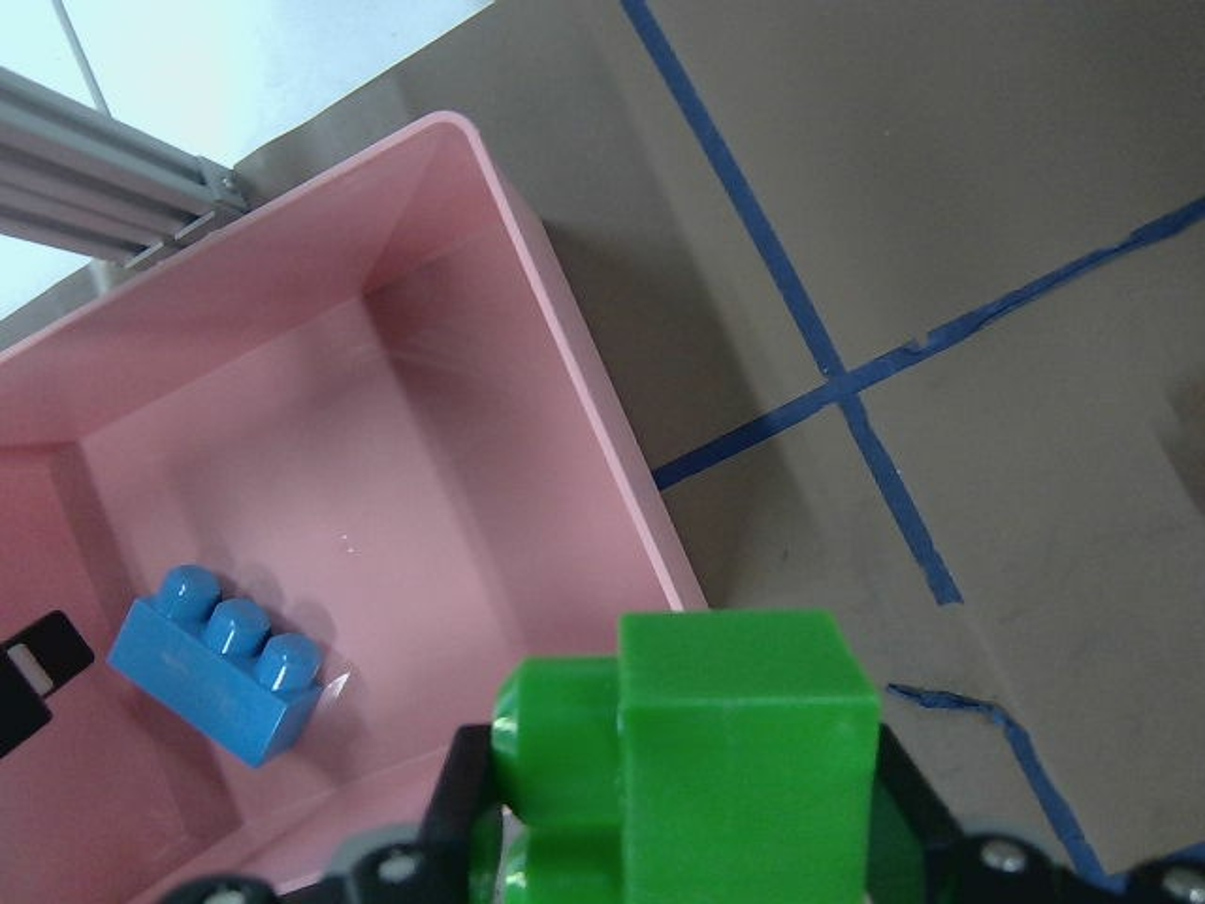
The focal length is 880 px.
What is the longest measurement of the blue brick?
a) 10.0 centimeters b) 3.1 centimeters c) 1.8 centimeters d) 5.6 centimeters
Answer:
a
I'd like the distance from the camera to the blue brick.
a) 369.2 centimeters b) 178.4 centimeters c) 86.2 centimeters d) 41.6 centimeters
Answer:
d
